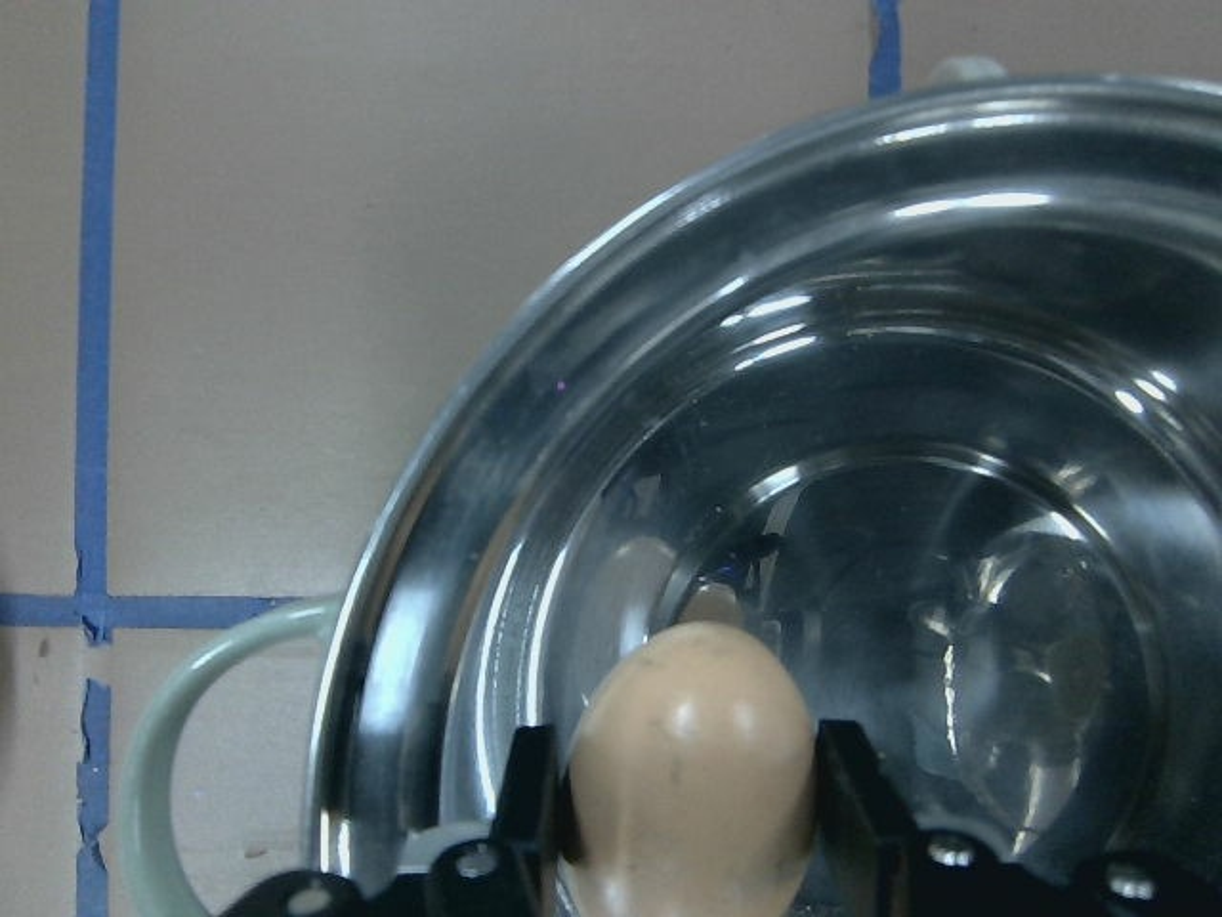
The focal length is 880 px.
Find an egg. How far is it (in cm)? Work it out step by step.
Location: (694, 744)
Endpoints: (568, 768), (814, 768)
Apparent size = 814 − 568 = 246 px
Physical size ≈ 4.1 cm
Depth = focal length × physical size / apparent size = 880 × 4.1 / 246 = 14.7 cm
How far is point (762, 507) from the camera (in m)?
0.222
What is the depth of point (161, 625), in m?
0.270
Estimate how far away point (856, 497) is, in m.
0.223
